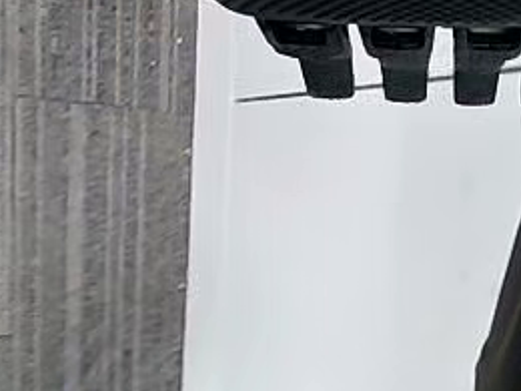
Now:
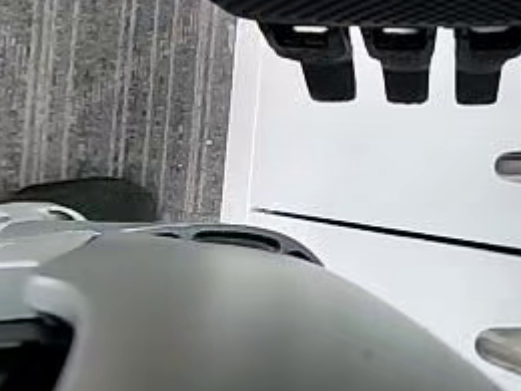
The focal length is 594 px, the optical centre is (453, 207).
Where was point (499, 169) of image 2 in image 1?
out of view
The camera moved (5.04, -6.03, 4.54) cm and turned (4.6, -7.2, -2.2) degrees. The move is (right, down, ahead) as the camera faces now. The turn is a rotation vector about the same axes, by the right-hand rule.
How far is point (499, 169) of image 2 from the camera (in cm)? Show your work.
Same point in image 1: out of view, so can't triangulate
Depth by eye ~ 19.9 cm
